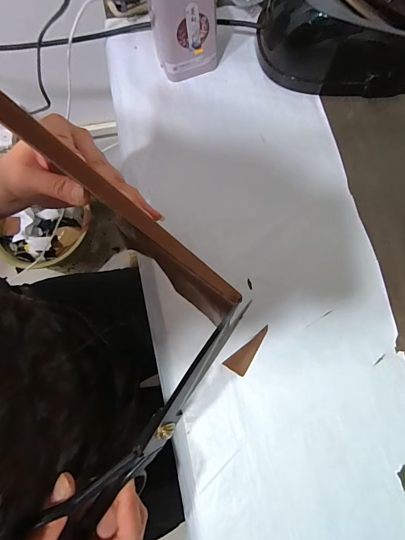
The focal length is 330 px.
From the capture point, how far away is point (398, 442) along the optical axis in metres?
0.310

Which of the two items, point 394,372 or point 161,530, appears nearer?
point 394,372

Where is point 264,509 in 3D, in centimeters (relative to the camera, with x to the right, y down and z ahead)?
(6.2, 22.7, 30.6)

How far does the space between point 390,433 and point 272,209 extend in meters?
0.272

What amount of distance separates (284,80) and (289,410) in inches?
15.95

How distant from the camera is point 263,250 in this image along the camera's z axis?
37.5 cm

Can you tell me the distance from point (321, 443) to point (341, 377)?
0.067m

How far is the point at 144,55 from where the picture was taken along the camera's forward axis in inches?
18.00

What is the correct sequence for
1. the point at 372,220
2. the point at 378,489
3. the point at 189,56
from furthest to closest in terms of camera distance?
1. the point at 189,56
2. the point at 372,220
3. the point at 378,489

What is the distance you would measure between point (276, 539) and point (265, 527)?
0.52 inches

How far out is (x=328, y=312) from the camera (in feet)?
1.143

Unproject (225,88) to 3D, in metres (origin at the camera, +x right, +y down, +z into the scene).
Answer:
(0.035, -0.243, 0.435)

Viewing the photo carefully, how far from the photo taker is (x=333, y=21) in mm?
358

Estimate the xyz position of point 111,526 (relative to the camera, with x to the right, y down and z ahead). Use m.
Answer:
(-0.070, 0.206, 0.272)

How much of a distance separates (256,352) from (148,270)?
0.500ft

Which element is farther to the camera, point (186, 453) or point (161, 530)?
point (161, 530)

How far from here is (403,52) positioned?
387mm

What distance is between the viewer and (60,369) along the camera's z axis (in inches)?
14.06

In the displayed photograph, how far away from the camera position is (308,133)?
15.82 inches

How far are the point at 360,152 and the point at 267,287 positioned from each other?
21.5cm

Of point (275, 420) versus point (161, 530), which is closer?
point (275, 420)

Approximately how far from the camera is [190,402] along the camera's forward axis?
1.114 feet

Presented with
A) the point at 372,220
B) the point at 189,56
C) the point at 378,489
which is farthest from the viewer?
the point at 189,56
